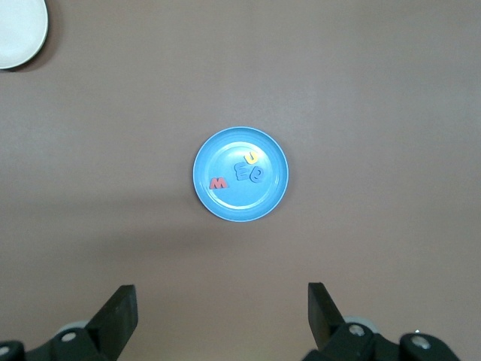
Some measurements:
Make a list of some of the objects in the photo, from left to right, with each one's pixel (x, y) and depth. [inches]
1. red letter M: [215, 183]; 24.2 in
2. blue plate: [240, 174]; 24.3 in

